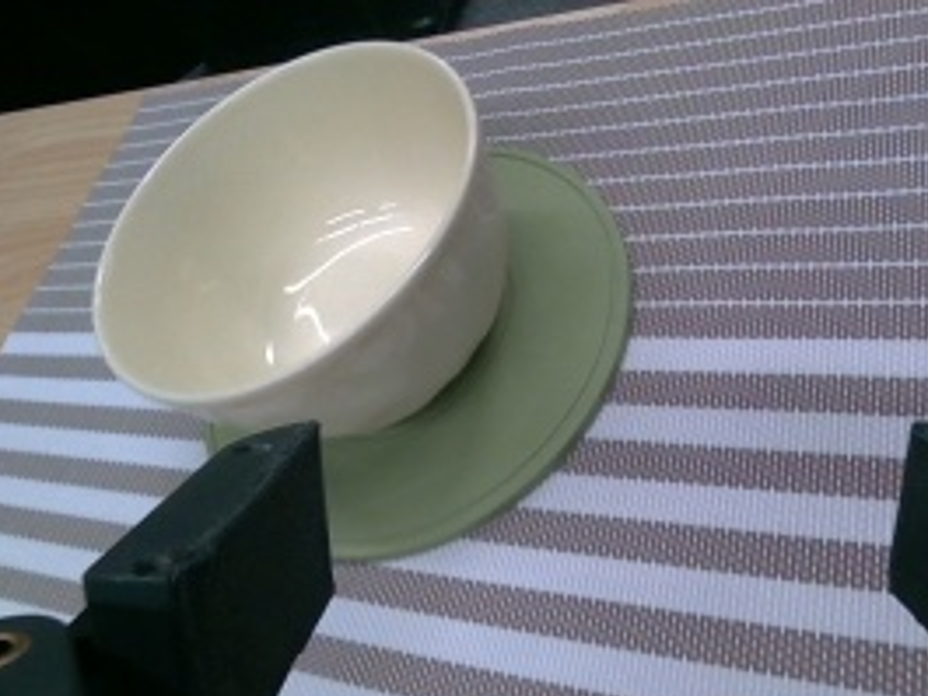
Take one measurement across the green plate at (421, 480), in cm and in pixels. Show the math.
True size ≈ 13.6 cm
Edges: (382, 559), (594, 197)
Size in the image = √((594 − 382)² + (559 − 197)²) = 420 px
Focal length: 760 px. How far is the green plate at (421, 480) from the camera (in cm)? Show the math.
Distance = focal length × true size ÷ size in the image = 760 × 13.6 ÷ 420 = 24.6 cm
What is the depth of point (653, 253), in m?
0.242
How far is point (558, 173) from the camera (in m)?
0.267
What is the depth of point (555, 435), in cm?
21.9
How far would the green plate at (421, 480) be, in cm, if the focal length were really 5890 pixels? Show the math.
Distance = focal length × true size ÷ size in the image = 5890 × 13.6 ÷ 420 = 190.7 cm
